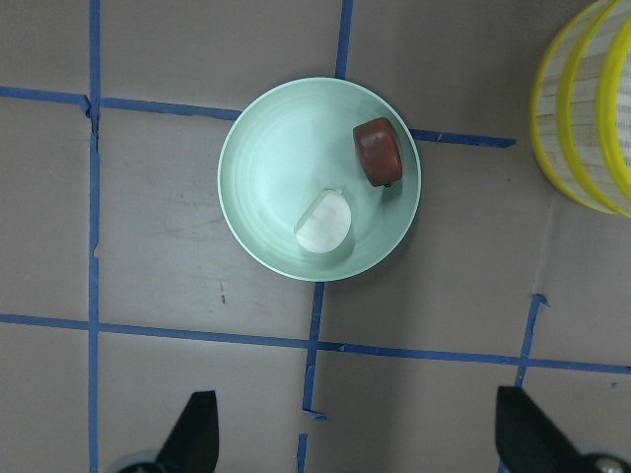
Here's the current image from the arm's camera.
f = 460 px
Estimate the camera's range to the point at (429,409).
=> It's 52.7cm away.
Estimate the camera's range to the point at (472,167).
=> It's 47.1cm away.
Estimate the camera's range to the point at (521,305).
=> It's 50.4cm away.
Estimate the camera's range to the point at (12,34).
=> It's 43.3cm away.
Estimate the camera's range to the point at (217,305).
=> It's 49.5cm away.
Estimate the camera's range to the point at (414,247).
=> It's 48.7cm away.
